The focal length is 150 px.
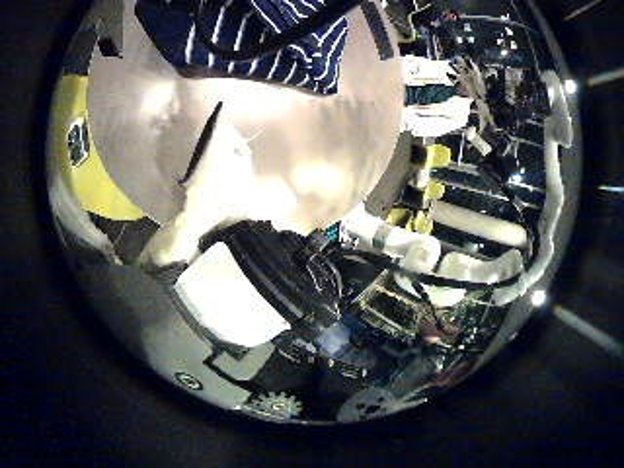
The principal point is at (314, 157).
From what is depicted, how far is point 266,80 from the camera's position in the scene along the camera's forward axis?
21.0 centimetres

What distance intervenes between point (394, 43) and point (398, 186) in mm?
2620

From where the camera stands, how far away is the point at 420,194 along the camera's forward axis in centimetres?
272.5

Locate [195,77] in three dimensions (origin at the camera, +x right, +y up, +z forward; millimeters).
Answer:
(-159, 109, 147)

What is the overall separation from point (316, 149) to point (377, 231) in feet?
1.074

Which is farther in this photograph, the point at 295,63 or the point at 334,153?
the point at 334,153

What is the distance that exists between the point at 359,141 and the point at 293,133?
0.198 metres

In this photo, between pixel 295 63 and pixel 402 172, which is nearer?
pixel 295 63

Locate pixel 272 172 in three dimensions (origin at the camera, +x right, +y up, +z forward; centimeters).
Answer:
(-7.1, -2.5, 24.3)

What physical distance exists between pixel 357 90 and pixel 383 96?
0.140 m

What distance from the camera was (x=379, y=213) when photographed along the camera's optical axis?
7.257 ft

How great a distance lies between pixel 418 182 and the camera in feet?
10.513

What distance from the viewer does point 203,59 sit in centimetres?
12.2

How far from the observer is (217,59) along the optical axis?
133 mm

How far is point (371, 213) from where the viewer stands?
204.9cm

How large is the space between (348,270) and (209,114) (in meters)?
0.560

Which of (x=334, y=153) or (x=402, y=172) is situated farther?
(x=402, y=172)

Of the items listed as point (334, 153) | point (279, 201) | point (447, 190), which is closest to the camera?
point (279, 201)

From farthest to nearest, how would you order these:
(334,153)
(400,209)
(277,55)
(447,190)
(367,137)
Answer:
(447,190)
(400,209)
(367,137)
(334,153)
(277,55)

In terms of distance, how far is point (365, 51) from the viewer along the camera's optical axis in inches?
13.68

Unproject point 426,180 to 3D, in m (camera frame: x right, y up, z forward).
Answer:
(2.776, -0.558, 3.092)

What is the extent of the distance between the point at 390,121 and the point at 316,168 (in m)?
0.354

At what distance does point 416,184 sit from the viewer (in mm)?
3227
